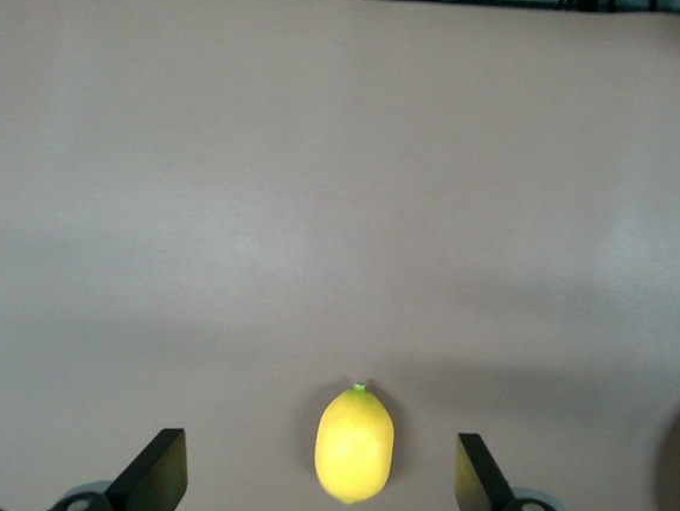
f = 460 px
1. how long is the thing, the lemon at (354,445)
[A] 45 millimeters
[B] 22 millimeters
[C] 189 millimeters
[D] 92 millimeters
D
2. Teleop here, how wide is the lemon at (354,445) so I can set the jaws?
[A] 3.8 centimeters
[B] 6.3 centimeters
B
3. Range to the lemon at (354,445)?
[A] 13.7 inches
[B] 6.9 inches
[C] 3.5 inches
A
